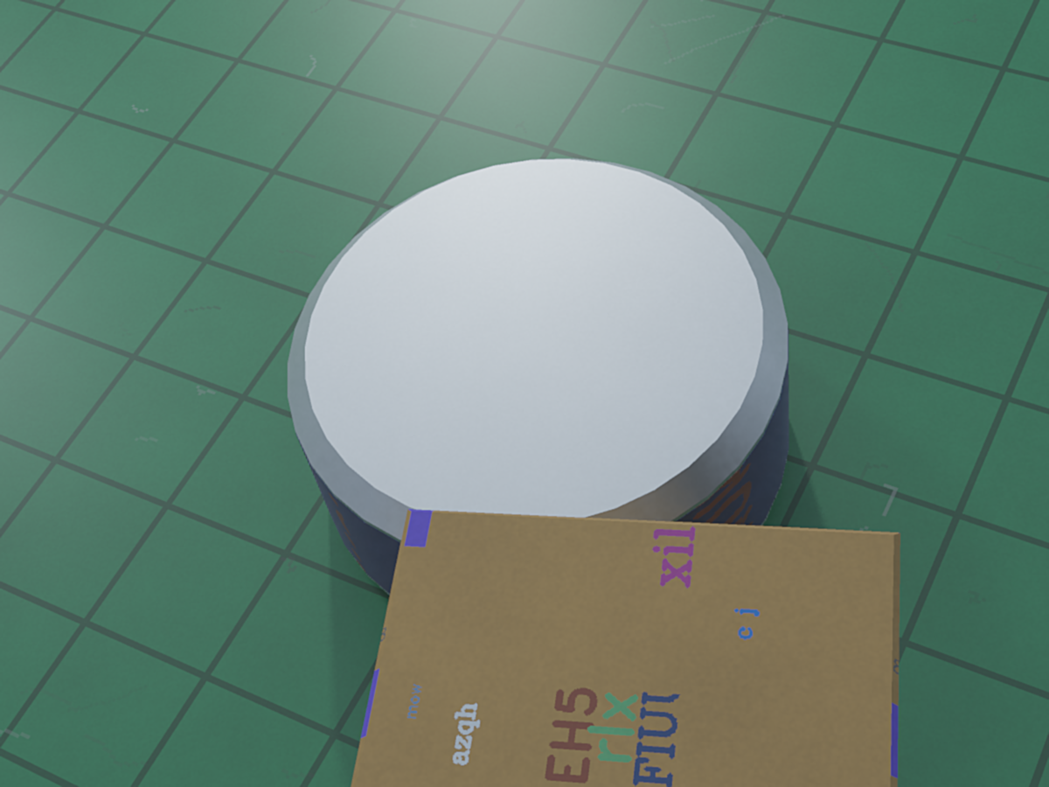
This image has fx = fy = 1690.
Can you see whether the can at pixel x=543, y=358 or the spot at pixel x=727, y=85 is farther from the camera?
A) the can at pixel x=543, y=358
B) the spot at pixel x=727, y=85

B)

Can you see whether the spot at pixel x=378, y=696 or the spot at pixel x=588, y=388 is farther from the camera?
A) the spot at pixel x=378, y=696
B) the spot at pixel x=588, y=388

B)

Can you see whether the spot at pixel x=665, y=9 or the spot at pixel x=589, y=404 is farther from the camera?
A) the spot at pixel x=589, y=404
B) the spot at pixel x=665, y=9

B)

Can you see whether the spot at pixel x=237, y=8 or the spot at pixel x=614, y=744 is farther from the camera?
A) the spot at pixel x=237, y=8
B) the spot at pixel x=614, y=744

A)

The spot at pixel x=237, y=8 is how far from the can at pixel x=543, y=358?
A) 15.9cm
B) 32.3cm

A)

